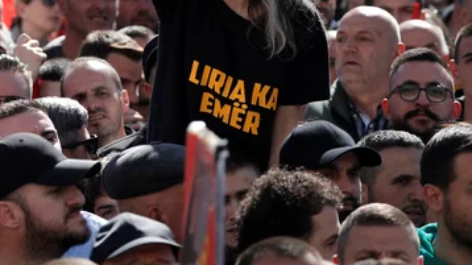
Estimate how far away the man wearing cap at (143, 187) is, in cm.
1095.3
